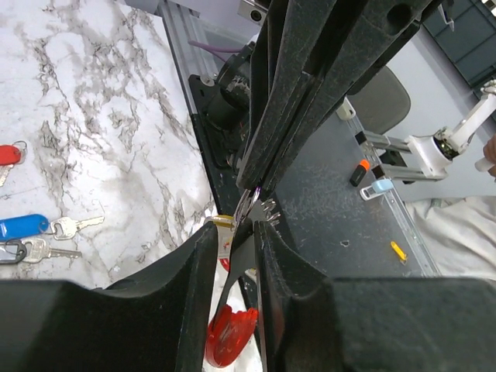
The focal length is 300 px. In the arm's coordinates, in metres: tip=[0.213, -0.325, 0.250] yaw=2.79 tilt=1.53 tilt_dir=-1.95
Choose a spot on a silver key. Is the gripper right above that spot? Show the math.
Silver key: at (64, 228)
Where the gripper would land: (236, 227)
Gap right in the image ≈ -0.080 m
Gap up in the image ≈ 0.087 m
Image right, in the arm's axes = (cos(yaw), sin(yaw)) = (cos(2.79), sin(2.79)) = (-0.939, 0.344)
Image up, in the arm's axes = (-sin(yaw), cos(yaw)) = (-0.344, -0.939)
Move = gap right * image right + gap up * image up = -0.080 * (-0.939, 0.344) + 0.087 * (-0.344, -0.939) = (0.045, -0.109) m
New position = tip + move = (0.213, -0.325) + (0.045, -0.109) = (0.258, -0.434) m
Distance to move = sqrt(0.045^2 + (-0.109)^2) = 0.118 m
Lined up (within 0.02 m)? 0.118 >= 0.02, so no
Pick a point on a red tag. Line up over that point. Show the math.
Red tag: at (11, 154)
Where the gripper would land: (236, 227)
Gap right in the image ≈ -0.153 m
Gap up in the image ≈ 0.150 m
Image right, in the arm's axes = (cos(yaw), sin(yaw)) = (cos(2.79), sin(2.79)) = (-0.939, 0.344)
Image up, in the arm's axes = (-sin(yaw), cos(yaw)) = (-0.344, -0.939)
Move = gap right * image right + gap up * image up = -0.153 * (-0.939, 0.344) + 0.150 * (-0.344, -0.939) = (0.092, -0.193) m
New position = tip + move = (0.213, -0.325) + (0.092, -0.193) = (0.305, -0.518) m
Distance to move = sqrt(0.092^2 + (-0.193)^2) = 0.214 m
Lined up before the move (within 0.02 m)? 0.214 >= 0.02, so no
